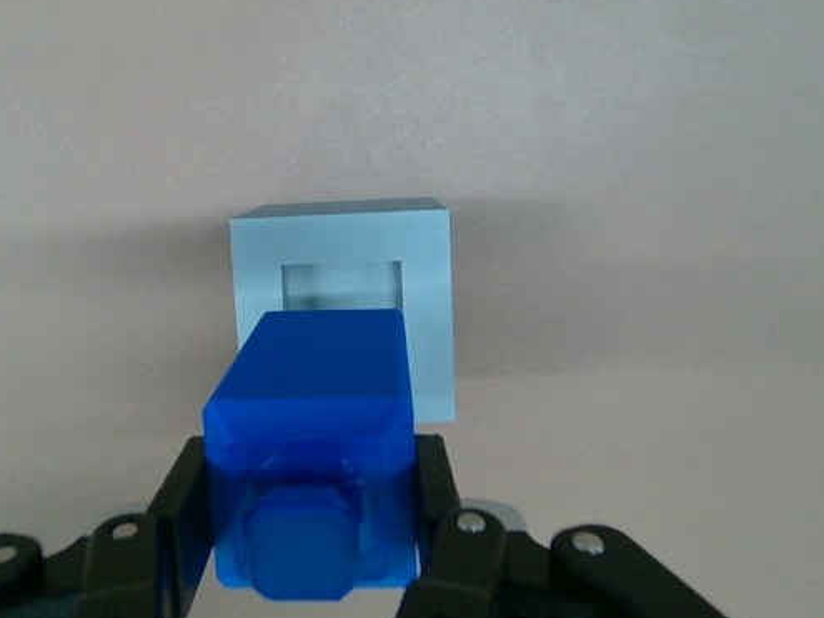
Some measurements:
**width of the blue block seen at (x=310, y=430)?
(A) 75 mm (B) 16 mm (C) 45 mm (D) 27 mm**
(C) 45 mm

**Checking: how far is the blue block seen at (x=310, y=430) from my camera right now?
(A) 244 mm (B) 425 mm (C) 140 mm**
(C) 140 mm

